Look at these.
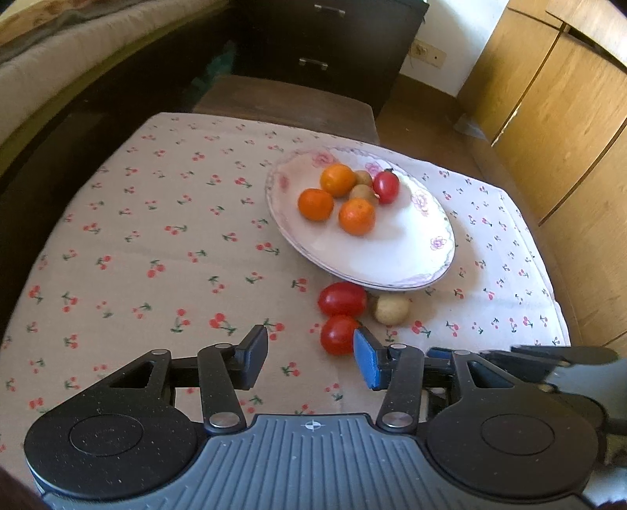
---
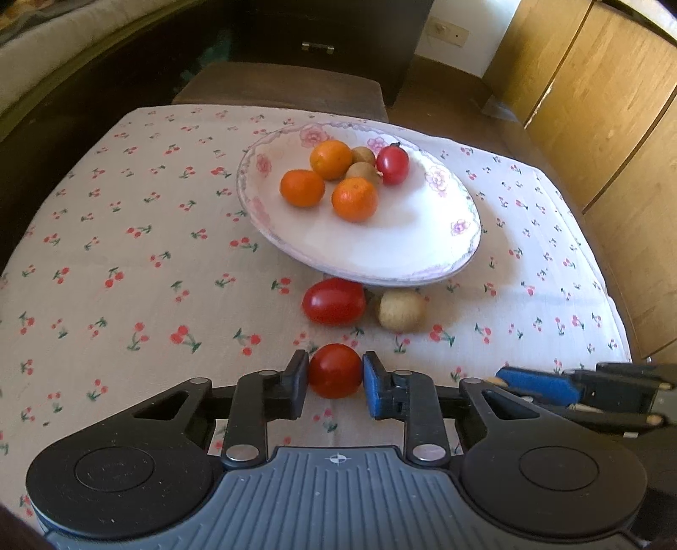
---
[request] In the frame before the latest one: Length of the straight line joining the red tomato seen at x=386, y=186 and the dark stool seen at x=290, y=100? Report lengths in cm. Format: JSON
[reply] {"answer_cm": 24.8}
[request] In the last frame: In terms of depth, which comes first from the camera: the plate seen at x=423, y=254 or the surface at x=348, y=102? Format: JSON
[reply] {"answer": "plate seen at x=423, y=254"}
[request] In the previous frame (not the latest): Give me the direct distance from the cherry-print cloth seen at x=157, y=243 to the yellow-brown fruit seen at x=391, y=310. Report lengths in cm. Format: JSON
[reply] {"answer_cm": 19.5}
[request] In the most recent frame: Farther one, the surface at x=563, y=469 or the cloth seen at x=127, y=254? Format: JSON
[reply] {"answer": "cloth seen at x=127, y=254"}
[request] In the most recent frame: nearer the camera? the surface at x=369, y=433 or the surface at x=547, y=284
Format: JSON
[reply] {"answer": "surface at x=369, y=433"}
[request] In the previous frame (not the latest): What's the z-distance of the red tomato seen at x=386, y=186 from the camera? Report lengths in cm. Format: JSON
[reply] {"answer_cm": 29.5}
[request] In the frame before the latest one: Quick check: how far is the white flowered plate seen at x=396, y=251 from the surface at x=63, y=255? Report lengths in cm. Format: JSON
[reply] {"answer_cm": 30.6}
